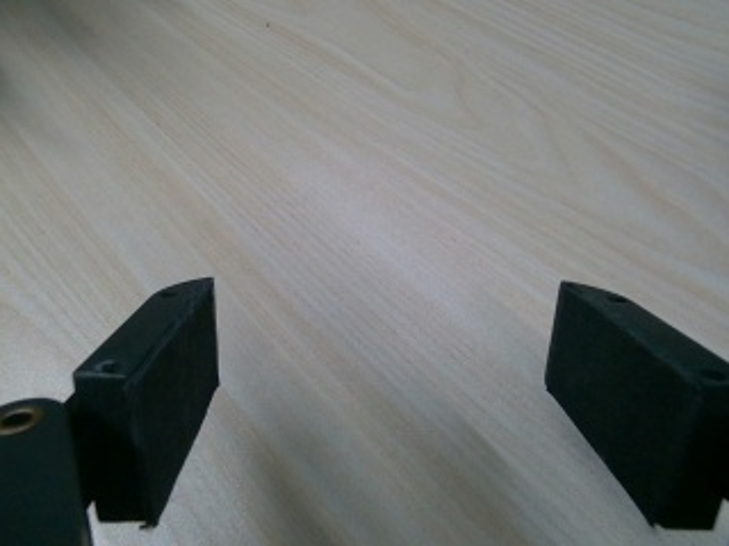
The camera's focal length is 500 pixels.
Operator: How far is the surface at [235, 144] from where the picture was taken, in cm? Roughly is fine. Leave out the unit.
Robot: 17
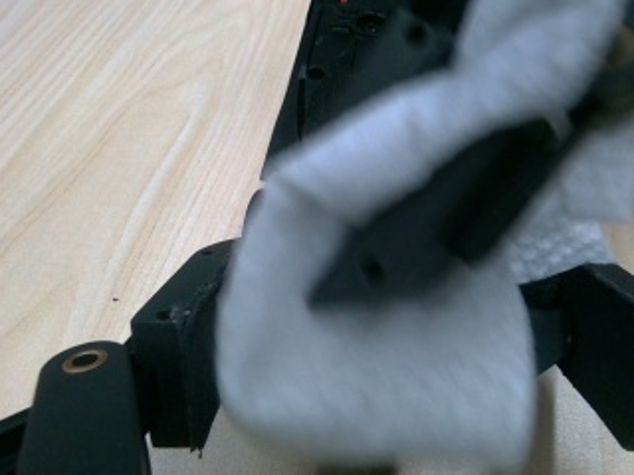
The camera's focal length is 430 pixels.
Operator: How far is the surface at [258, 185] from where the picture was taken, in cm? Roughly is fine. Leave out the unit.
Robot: 15
